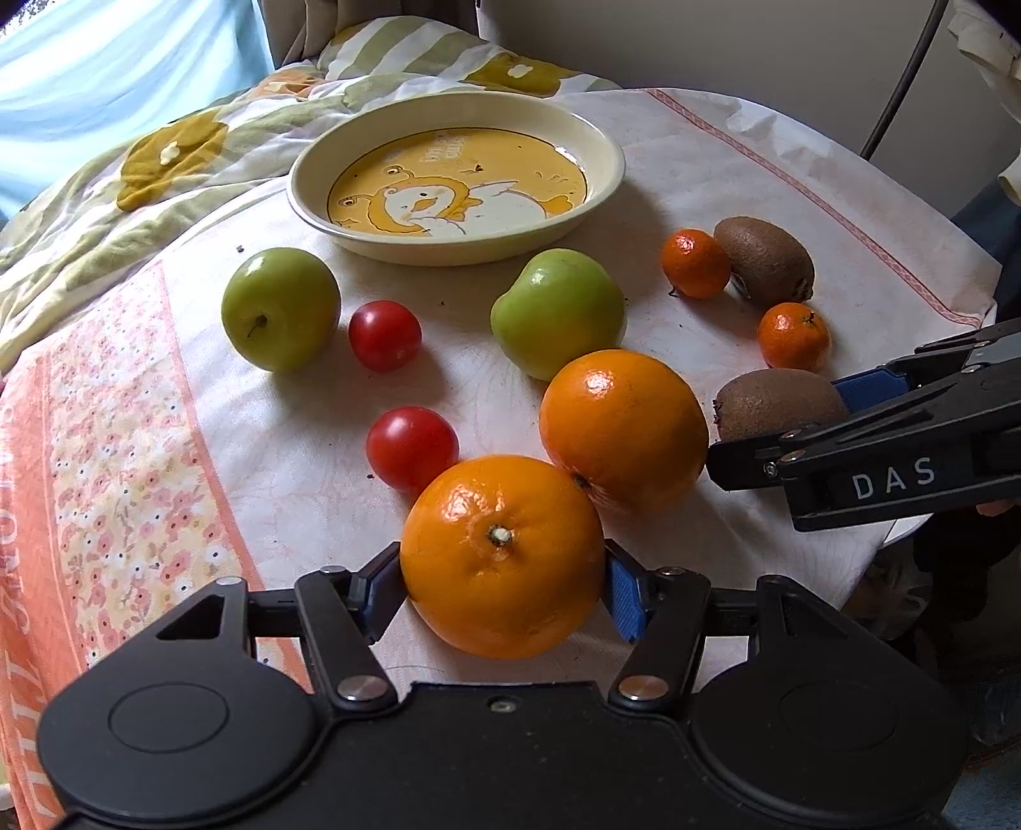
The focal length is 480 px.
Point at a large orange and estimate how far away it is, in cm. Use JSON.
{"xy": [501, 543], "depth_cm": 11.5}
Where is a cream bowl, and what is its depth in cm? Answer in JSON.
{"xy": [540, 119], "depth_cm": 27.9}
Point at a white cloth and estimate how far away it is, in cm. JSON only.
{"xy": [894, 269], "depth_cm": 25.9}
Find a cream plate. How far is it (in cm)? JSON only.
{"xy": [462, 177], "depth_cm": 26.7}
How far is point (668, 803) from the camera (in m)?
0.04
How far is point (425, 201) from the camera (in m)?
0.25
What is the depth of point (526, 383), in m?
0.20
